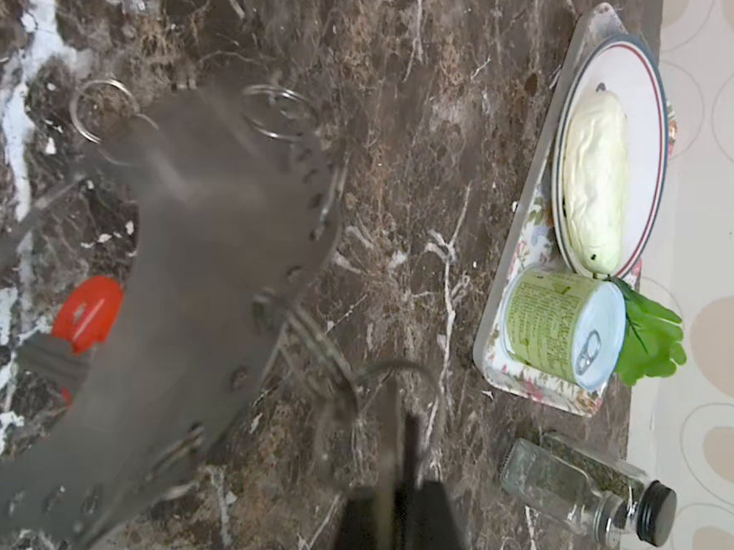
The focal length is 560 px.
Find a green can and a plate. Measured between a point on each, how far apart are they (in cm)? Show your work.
Green can: at (564, 311), depth ≈ 39.1 cm
Plate: at (621, 70), depth ≈ 47.8 cm
Difference in the image plane ≈ 19.1 cm
Depth difference = 47.8 - 39.1 = 8.7 cm
Total distance = √(difference in the image plane² + depth difference²) = √(19.1² + 8.7²) = 21.0 cm
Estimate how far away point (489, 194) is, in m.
0.401
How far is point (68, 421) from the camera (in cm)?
22.7
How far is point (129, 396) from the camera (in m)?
0.244
